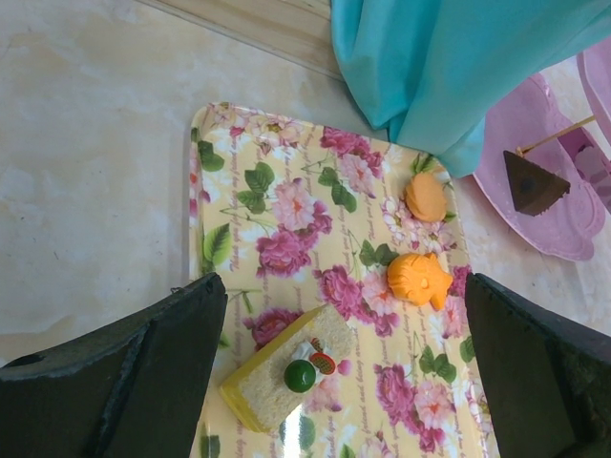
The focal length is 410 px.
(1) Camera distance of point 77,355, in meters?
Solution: Depth: 0.080 meters.
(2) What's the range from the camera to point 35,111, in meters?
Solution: It's 0.218 meters away.
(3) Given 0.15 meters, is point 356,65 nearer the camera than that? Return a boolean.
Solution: False
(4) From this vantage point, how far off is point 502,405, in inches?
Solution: 4.2 inches or so.
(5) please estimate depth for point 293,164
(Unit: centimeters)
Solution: That's 28.1 centimeters.
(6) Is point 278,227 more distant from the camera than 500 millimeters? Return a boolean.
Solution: False
